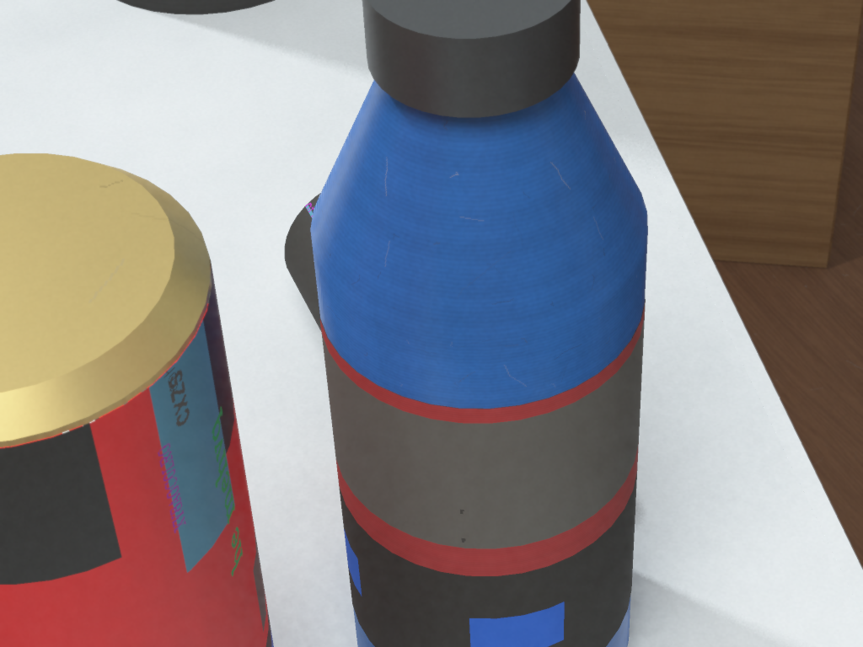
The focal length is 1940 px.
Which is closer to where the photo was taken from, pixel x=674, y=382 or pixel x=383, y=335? pixel x=383, y=335
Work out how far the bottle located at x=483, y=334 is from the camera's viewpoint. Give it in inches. 10.9
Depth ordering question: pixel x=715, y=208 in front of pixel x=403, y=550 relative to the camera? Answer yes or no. No
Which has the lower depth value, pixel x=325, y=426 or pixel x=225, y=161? pixel x=325, y=426
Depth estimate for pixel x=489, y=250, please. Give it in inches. 10.7
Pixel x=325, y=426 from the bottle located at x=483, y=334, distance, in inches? 5.2
